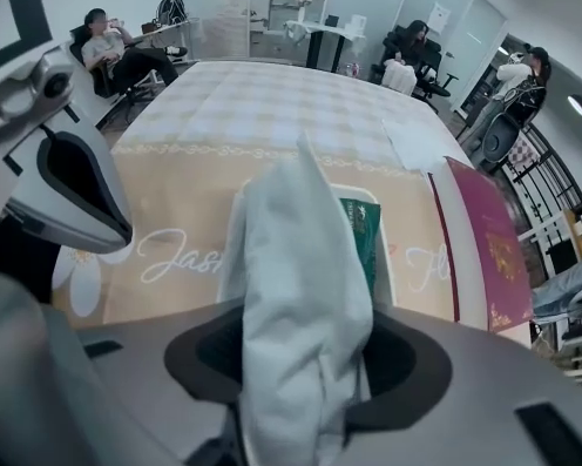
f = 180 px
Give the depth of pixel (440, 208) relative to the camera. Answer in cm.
About 23.0 centimeters.
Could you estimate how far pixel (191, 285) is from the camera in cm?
That's 16.6 centimeters.
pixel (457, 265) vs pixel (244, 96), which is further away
Pixel (244, 96), by depth.
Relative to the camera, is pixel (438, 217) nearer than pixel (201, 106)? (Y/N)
Y
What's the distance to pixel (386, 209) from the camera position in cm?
I'd say 22.2 centimeters.
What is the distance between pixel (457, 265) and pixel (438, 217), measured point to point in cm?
Straight line: 8.3 centimeters.
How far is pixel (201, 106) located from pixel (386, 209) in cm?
That's roughly 37.8 centimeters.
